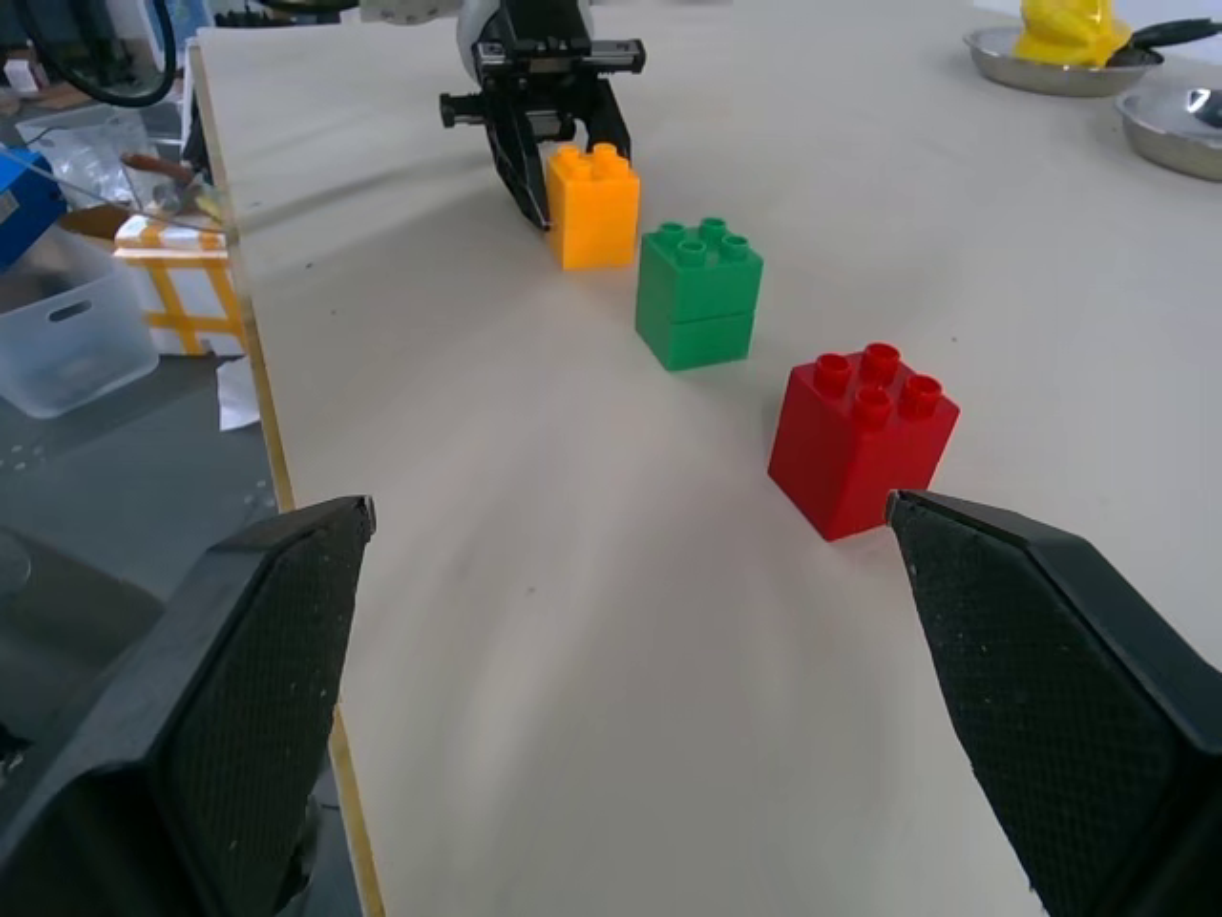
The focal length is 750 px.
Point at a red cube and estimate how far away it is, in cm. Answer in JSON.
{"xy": [863, 430], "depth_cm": 18.0}
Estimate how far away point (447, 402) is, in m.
0.25
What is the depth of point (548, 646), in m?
0.18
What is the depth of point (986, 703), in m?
0.08
